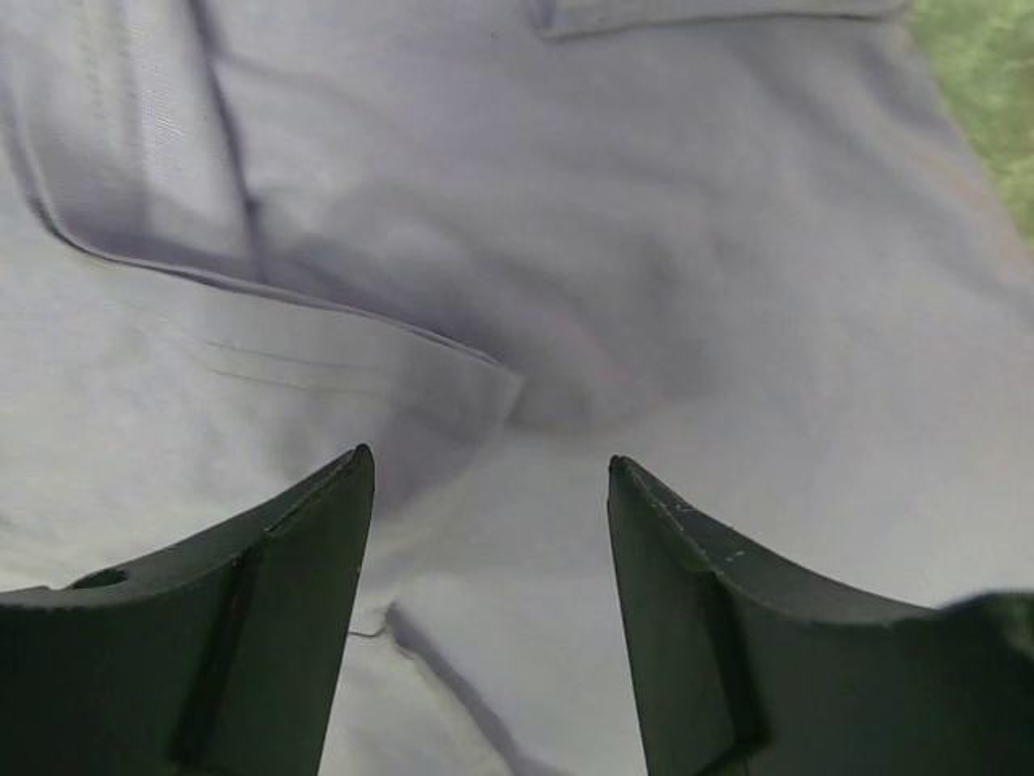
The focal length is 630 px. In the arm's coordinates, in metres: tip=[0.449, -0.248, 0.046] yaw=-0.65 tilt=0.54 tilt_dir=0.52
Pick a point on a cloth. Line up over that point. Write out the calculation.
Cloth: at (716, 251)
Going straight down, the gripper lands at: (470, 416)
Error right in the picture: about 0.067 m
Error up in the picture: about 0.044 m
Picture right, in the arm's axes = (cos(yaw), sin(yaw)) = (cos(-0.65), sin(-0.65)) = (0.796, -0.605)
Picture up, in the arm's axes = (-sin(yaw), cos(yaw)) = (0.605, 0.796)
Move = error right * picture right + error up * picture up = 0.067 * (0.796, -0.605) + 0.044 * (0.605, 0.796) = (0.080, -0.006) m
New position = tip + move = (0.449, -0.248) + (0.080, -0.006) = (0.529, -0.254) m
Length of the move = sqrt(0.080^2 + (-0.006)^2) = 0.080 m
Lined up before the move (within 0.02 m)? 0.080 >= 0.02, so no
